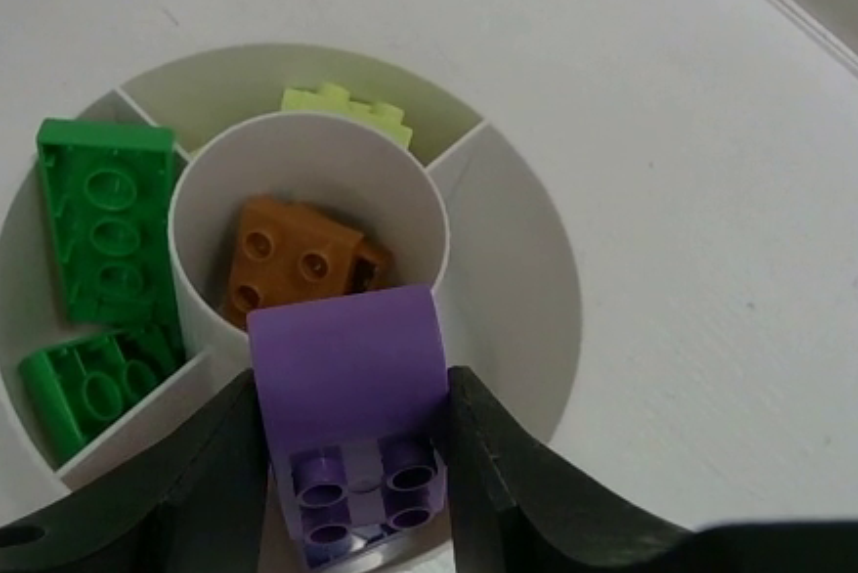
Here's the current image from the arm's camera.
If this photo were printed on thin paper and held up to a light, would the purple lego at (350, 370) look to the left or right of the green brick at (90, 380) when seen from the front? Format: JSON
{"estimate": "right"}
Would it be accurate to say the orange-brown brick at (294, 257) is farther from the camera than the purple lego at (350, 370)? Format: JSON
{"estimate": "yes"}
Which direction, left or right, is a sideways-moving arm going if it passes over the green brick at (90, 380) before the purple lego at (350, 370)? Format: JSON
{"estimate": "right"}
If the image is revealed gradually from the bottom up, which of the green brick at (90, 380) or the orange-brown brick at (294, 257) appears first? Format: JSON
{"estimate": "the green brick"}
To focus on the purple lego at (350, 370) instead of the orange-brown brick at (294, 257), should a photographer set the lens farther or nearer? Format: JSON
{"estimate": "nearer"}
If a horizontal line swept up the image from its bottom edge, which would it touch first, the orange-brown brick at (294, 257) or the purple lego at (350, 370)? Format: JSON
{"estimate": "the purple lego"}
